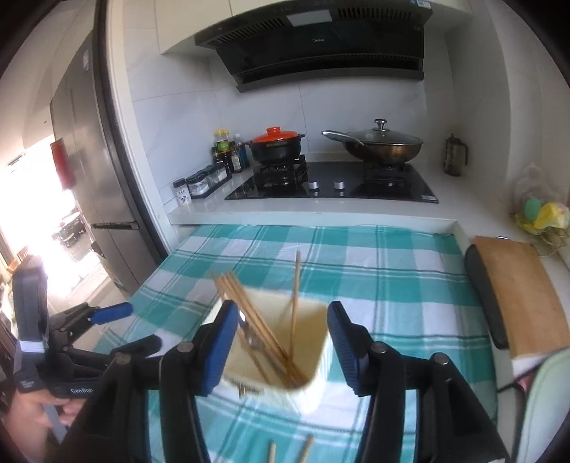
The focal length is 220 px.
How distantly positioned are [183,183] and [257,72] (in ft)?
2.041

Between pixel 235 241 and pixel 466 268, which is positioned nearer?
pixel 466 268

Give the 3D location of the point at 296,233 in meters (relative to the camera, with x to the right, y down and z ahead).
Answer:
(0.042, -0.038, 0.631)

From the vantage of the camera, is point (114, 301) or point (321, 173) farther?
point (114, 301)

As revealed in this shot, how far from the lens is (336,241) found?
1.864 ft

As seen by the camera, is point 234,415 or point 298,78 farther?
point 298,78

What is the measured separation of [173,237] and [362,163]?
0.911 meters

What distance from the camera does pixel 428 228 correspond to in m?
0.512

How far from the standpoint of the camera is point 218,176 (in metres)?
0.977

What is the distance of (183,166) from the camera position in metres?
0.875

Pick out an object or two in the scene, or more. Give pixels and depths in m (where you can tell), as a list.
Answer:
- red-lidded pot (278, 144): 0.761 m
- hob (331, 181)
- fridge (93, 171)
- pale yellow utensil holder (318, 359): 0.206 m
- wooden cutting board (516, 295)
- lidded wok (384, 146): 0.584 m

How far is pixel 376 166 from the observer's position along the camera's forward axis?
70.0 centimetres

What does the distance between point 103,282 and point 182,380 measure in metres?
2.961

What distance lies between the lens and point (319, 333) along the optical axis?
0.892 feet

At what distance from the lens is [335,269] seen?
48.6 cm

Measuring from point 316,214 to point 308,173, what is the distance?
1.141ft

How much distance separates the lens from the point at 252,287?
0.485 metres

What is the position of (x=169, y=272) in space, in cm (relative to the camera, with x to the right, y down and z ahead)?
(-33.0, 7.7, 58.5)
